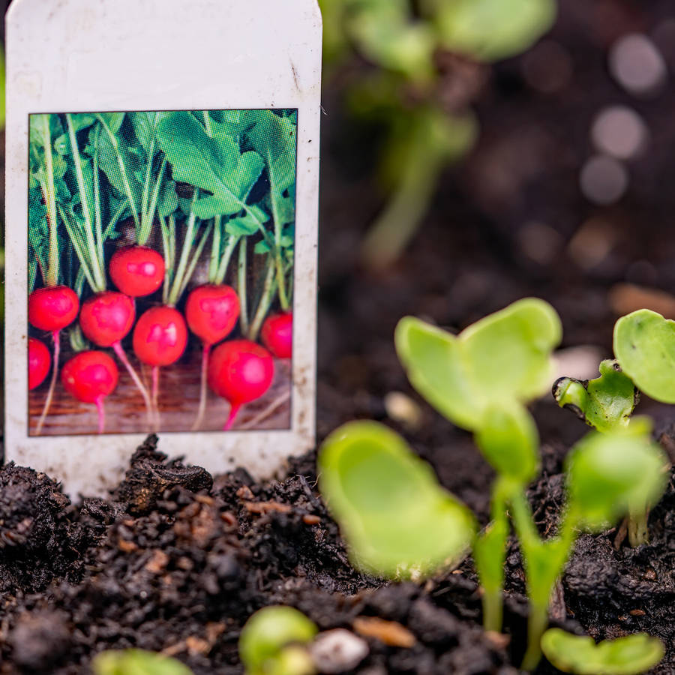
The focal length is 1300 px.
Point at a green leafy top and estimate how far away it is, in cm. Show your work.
Location: (482, 361)
Endpoints: (409, 377), (559, 341)
Apparent size = √((559 - 409)² + (377 - 341)²) = 154 px
Real size ≈ 1.2 cm
Distance = focal length × real size / apparent size = 1300 × 1.2 / 154 = 10.1 cm
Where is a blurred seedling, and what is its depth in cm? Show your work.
Location: (508, 439)
Endpoints: (337, 517), (640, 418)
Apparent size = √((640 - 337)² + (517 - 418)²) = 319 px
Real size ≈ 2.3 cm
Distance = focal length × real size / apparent size = 1300 × 2.3 / 319 = 9.4 cm
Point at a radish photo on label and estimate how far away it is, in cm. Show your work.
Location: (163, 268)
Endpoints: (156, 430), (167, 110)
Apparent size = √((167 - 156)² + (430 - 110)²) = 320 px
Real size ≈ 3.0 cm
Distance = focal length × real size / apparent size = 1300 × 3.0 / 320 = 12.2 cm
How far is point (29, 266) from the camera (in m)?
0.120
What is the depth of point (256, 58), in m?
0.118
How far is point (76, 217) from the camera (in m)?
0.119
